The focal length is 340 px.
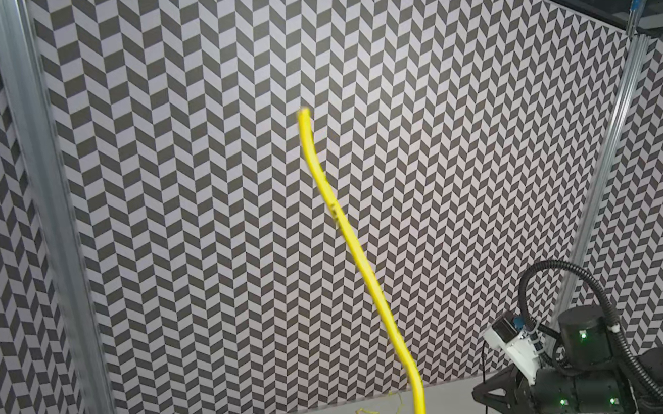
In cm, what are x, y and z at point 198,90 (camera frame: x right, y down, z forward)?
(-19.5, -16.3, 64.5)

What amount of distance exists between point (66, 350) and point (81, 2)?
0.48 metres

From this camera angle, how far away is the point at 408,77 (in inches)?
27.11

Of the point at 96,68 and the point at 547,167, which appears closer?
the point at 96,68

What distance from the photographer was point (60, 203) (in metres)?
0.62

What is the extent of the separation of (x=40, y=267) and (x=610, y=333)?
779 mm

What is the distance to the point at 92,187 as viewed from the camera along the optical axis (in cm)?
65.1

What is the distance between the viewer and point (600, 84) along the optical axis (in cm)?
76.7

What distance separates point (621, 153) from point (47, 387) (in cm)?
124.6

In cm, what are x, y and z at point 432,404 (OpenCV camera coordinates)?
(27.6, 51.7, 84.9)

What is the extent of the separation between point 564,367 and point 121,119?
2.355 feet

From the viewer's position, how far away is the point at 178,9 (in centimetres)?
62.1

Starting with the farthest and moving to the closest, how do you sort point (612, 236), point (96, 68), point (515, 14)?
point (612, 236) > point (515, 14) > point (96, 68)

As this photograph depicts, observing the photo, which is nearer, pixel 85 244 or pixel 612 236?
pixel 85 244

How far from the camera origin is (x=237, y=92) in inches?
25.71

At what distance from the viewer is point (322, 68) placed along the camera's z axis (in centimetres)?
66.3

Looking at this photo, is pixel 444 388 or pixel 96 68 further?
pixel 444 388

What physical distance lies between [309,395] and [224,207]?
0.46 meters

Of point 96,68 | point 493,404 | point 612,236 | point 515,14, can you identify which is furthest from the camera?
point 612,236

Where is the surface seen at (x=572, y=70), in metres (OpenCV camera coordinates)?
(0.564, -0.307, 0.747)

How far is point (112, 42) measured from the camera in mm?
619

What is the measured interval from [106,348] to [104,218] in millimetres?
231

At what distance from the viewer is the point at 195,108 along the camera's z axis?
2.132ft
